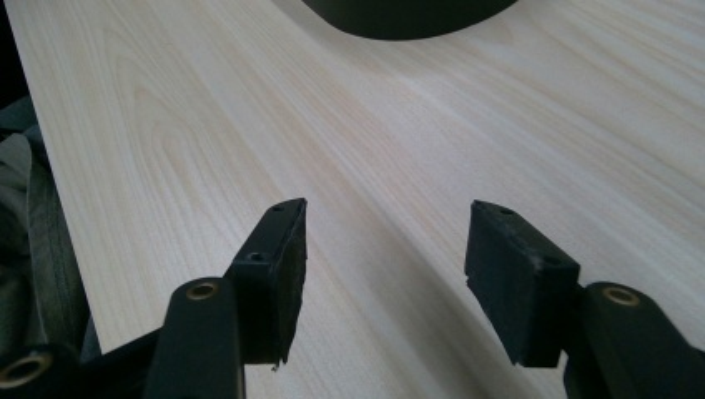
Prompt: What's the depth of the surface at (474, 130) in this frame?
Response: The surface at (474, 130) sits about 15.8 centimeters away.

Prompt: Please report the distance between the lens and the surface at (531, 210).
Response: 13.9 centimeters or so.

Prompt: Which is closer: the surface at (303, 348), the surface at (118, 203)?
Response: The surface at (303, 348) is closest.

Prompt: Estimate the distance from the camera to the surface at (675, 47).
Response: Its depth is about 15.0 centimeters.

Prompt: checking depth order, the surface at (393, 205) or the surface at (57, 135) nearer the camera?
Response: That's the surface at (393, 205).

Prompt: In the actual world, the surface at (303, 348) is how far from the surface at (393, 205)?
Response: It's about 6.8 centimeters.

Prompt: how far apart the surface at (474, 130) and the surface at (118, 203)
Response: Just about 18.7 centimeters.

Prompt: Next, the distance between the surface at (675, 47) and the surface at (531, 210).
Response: My estimate is 9.6 centimeters.

